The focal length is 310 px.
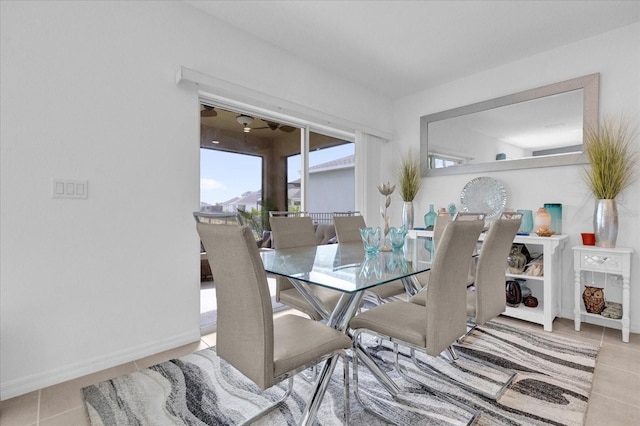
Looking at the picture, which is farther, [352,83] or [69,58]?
[352,83]

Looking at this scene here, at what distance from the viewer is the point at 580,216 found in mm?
2930

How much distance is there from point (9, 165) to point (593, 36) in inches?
181

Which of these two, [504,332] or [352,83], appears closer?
[504,332]

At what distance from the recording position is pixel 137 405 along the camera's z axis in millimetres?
1649

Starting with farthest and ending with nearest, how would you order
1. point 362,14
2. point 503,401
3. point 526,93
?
point 526,93 → point 362,14 → point 503,401

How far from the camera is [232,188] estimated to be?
118 inches

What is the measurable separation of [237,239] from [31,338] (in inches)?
67.5

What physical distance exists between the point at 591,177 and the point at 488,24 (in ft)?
5.36

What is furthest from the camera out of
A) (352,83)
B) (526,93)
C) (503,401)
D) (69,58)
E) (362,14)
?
(352,83)

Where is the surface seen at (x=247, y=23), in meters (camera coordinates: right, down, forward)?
(-0.63, -1.64, 2.71)

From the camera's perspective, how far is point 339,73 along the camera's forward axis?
12.0 ft

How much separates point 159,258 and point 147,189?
1.70 ft

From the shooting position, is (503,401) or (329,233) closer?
(503,401)

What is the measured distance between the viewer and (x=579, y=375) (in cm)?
193

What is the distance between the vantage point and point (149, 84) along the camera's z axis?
7.49 feet

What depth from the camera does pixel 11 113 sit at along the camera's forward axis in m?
1.78

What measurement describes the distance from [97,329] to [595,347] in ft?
11.6

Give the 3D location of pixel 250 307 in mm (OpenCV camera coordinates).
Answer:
(-254, 345, 1142)

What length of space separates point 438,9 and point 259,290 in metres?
2.61

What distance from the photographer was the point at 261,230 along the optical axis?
3.27 meters

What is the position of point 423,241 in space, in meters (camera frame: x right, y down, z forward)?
(0.97, 0.27, 2.93)

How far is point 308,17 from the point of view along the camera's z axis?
2596 millimetres
